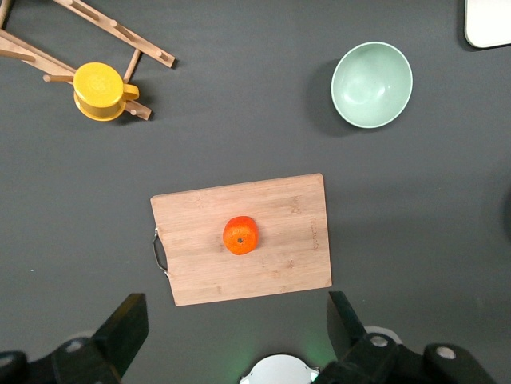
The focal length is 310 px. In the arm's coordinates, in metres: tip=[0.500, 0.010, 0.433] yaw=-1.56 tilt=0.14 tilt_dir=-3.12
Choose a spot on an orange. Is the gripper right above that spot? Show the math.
Orange: at (240, 238)
Spot straight below the gripper: (252, 176)
Gap right in the image ≈ -0.021 m
Gap up in the image ≈ -0.100 m
Image right, in the arm's axes = (cos(yaw), sin(yaw)) = (cos(-1.56), sin(-1.56)) = (0.011, -1.000)
Image up, in the arm's axes = (-sin(yaw), cos(yaw)) = (1.000, 0.011)
Move = gap right × image right + gap up × image up = -0.021 × (0.011, -1.000) + (-0.100) × (1.000, 0.011) = (-0.100, 0.020) m
Target = tip + move = (0.500, 0.010) + (-0.100, 0.020) = (0.400, 0.030) m
Distance to move = √((-0.100)² + 0.020²) = 0.102 m
Lined up (within 0.02 m)? 0.102 ≥ 0.02, so no
